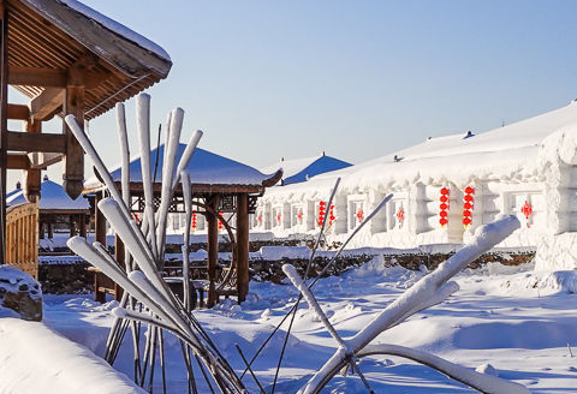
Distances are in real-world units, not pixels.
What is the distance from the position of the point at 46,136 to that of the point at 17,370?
5.38 m

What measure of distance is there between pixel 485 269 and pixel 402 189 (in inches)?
250

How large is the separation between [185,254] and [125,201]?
0.36 metres

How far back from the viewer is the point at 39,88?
11.9 meters

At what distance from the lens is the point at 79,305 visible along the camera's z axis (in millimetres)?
14985

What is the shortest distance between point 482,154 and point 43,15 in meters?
16.5

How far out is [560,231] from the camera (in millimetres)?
16979

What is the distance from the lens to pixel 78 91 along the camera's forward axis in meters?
10.3

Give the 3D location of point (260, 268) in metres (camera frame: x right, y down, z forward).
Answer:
(-0.57, 1.56, 21.22)

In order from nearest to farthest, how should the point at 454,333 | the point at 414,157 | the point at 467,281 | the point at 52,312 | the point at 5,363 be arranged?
the point at 5,363 < the point at 454,333 < the point at 52,312 < the point at 467,281 < the point at 414,157

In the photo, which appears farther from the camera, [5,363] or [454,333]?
[454,333]

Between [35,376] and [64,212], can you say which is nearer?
[35,376]

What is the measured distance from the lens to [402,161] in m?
28.3

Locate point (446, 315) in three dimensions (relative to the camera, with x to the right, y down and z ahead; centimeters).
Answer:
(178, 133, 1053)

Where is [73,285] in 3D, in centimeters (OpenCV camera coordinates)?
(-404, 166, 1908)

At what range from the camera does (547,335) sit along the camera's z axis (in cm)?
940

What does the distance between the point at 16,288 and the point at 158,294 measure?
3.83 metres

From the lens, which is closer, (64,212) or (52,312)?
(52,312)

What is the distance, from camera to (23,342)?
5.16m

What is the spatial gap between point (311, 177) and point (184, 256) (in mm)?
36011

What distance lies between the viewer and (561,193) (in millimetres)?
16768

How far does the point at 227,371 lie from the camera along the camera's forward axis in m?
3.59

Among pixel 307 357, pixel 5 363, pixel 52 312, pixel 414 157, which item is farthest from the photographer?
pixel 414 157
